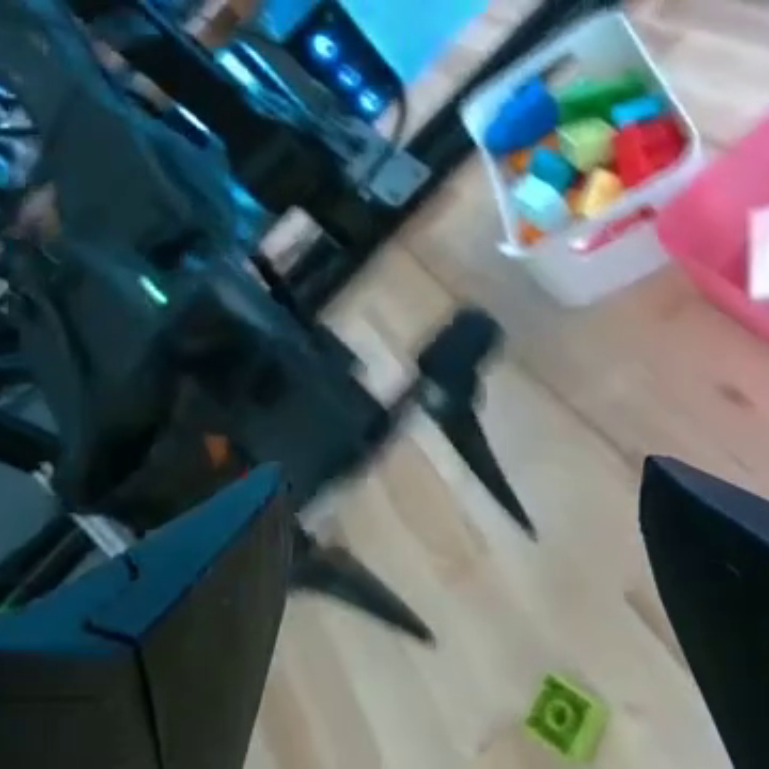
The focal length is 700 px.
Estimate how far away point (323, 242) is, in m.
0.715
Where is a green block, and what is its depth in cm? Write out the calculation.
Pixel: (569, 718)
Edge pixels: (535, 703), (600, 736)
Size in the image = sqrt((600 - 535)**2 + (736 - 703)**2) = 73 px
Actual size ~ 3.6 cm
Depth = focal length * actual size / size in the image = 700 * 3.6 / 73 = 34.5 cm
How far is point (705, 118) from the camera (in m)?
0.522
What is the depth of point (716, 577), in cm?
8.4
